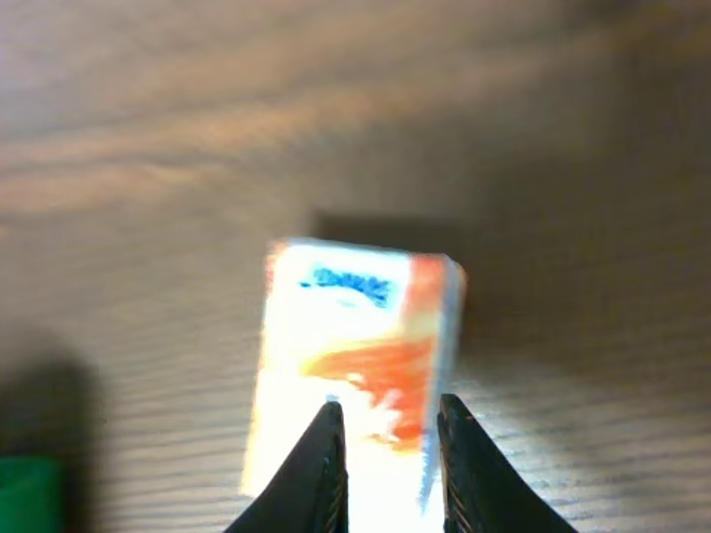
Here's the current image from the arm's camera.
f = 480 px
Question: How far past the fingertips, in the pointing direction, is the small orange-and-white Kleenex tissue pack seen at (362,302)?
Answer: roughly 0.038 metres

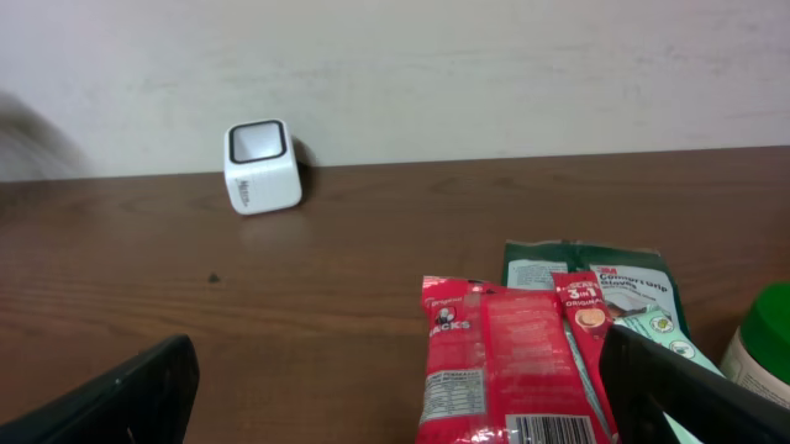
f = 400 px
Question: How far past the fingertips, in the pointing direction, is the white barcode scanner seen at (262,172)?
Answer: roughly 0.389 metres

